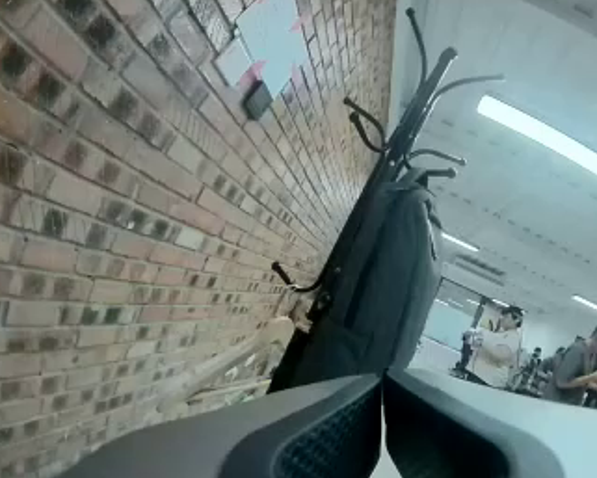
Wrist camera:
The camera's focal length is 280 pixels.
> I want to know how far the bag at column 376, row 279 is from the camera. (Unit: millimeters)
approximately 364 mm
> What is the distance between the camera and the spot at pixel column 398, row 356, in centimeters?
approximately 36.8 cm
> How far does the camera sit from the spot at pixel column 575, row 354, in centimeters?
approximately 103.6 cm
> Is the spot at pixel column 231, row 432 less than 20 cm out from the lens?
yes
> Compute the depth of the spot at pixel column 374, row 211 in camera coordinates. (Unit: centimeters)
approximately 40.5 cm
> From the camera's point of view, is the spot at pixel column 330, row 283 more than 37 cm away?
yes
